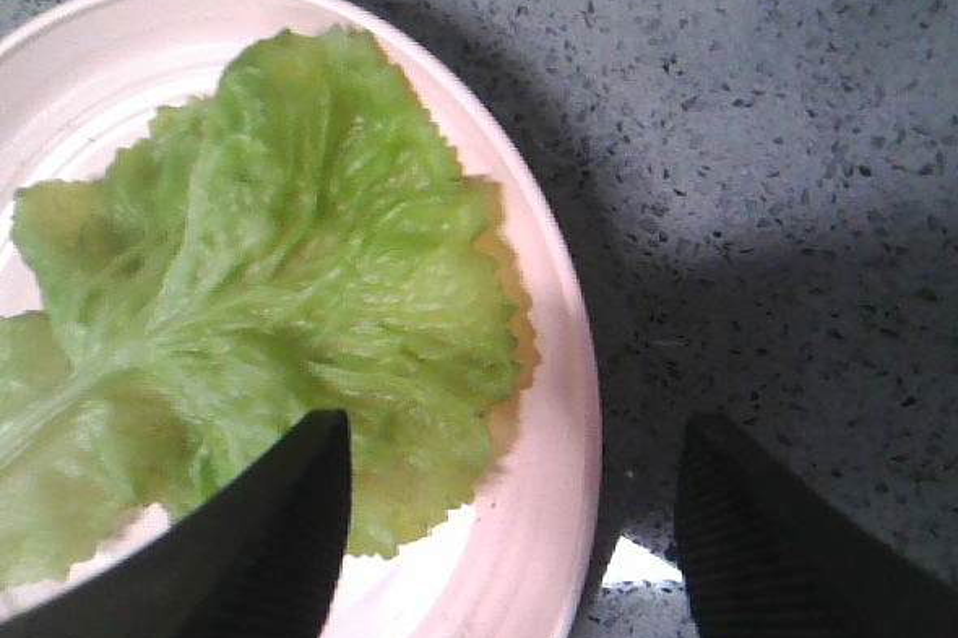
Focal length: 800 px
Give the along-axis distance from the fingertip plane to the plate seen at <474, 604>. Approx. 1.4 inches.
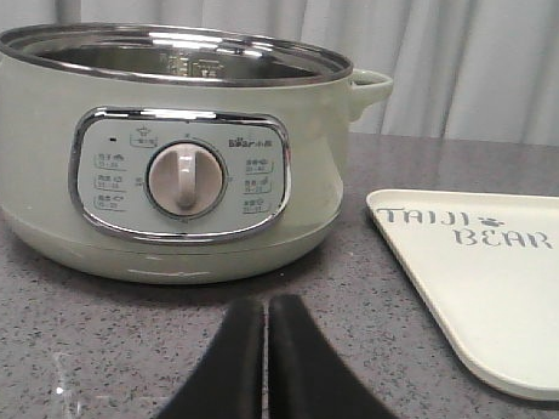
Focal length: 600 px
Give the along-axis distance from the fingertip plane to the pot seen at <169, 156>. Approx. 7.5 inches.
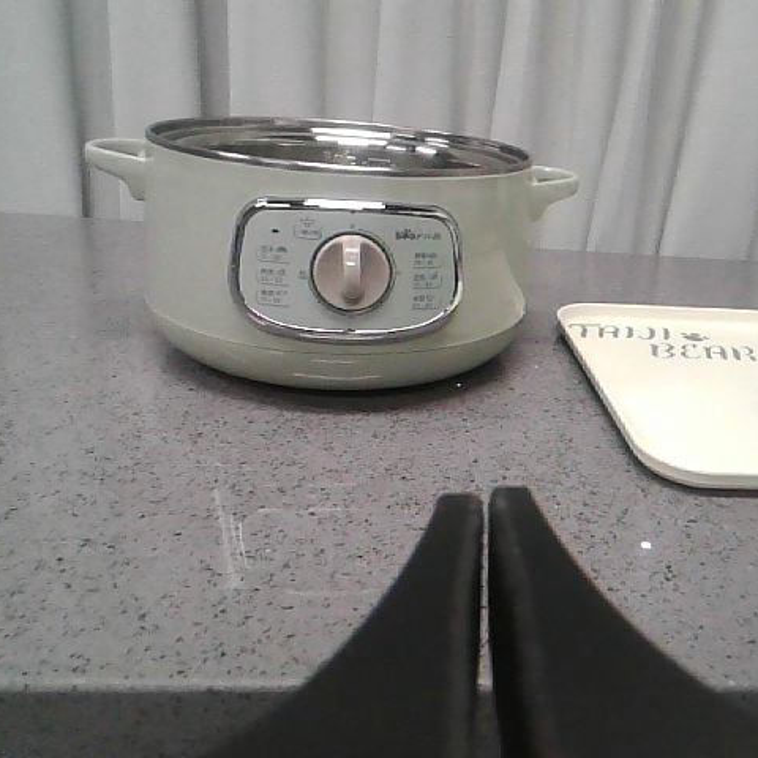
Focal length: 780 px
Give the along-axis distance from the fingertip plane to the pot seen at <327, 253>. Approx. 11.0 inches.
